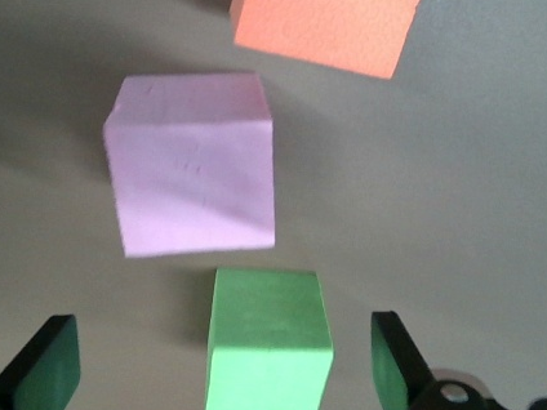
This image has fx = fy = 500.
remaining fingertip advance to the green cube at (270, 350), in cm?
7.4 cm.
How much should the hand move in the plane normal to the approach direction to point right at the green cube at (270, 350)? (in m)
0.017 m to the right; 0.053 m down.
